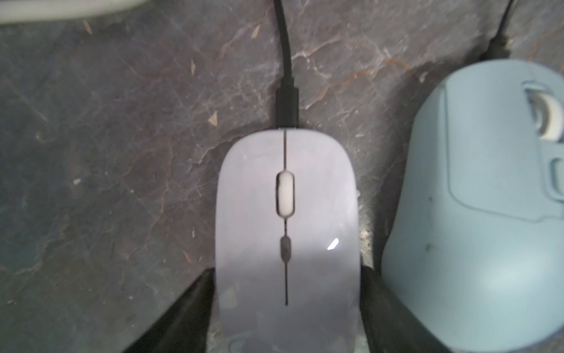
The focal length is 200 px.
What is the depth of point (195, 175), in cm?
9.5
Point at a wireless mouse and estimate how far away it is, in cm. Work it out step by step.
Location: (288, 250)
Edges: (215, 240), (359, 240)
Size in pixels = 359 - 215 = 144 px
Real size: about 5.6 cm
Distance = focal length * real size / size in pixels = 200 * 5.6 / 144 = 7.8 cm
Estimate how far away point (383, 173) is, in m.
0.092
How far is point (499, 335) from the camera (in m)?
0.066
